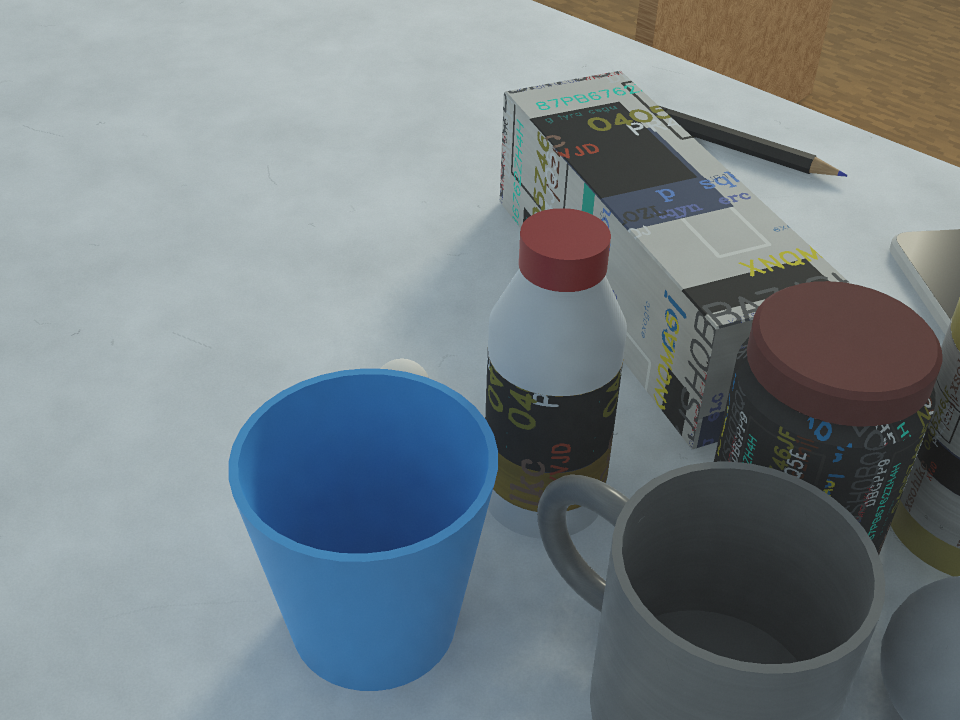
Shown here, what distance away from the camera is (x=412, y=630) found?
369 millimetres

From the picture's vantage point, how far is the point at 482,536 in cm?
44.7

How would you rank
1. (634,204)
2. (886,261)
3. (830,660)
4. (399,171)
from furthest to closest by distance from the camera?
(399,171) → (886,261) → (634,204) → (830,660)

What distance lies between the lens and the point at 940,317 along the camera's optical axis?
1.799 feet

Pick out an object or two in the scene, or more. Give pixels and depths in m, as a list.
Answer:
- mug (721, 593): 0.410 m
- jar (835, 395): 0.366 m

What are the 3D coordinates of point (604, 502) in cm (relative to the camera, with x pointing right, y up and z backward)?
(4.0, -4.5, -37.1)

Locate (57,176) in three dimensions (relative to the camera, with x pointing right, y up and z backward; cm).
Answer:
(-23.1, 10.0, -63.5)

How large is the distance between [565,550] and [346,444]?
8.5 centimetres

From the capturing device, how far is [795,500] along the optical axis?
1.211ft

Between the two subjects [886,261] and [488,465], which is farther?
[886,261]

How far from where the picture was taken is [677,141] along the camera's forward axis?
547 millimetres

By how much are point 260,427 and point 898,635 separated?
214mm

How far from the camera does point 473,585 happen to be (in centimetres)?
42.9

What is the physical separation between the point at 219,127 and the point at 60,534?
31.0cm

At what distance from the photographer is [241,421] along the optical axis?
1.616 ft

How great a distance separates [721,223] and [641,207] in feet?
0.114

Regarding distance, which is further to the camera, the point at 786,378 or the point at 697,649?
the point at 786,378

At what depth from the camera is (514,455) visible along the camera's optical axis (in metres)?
0.423
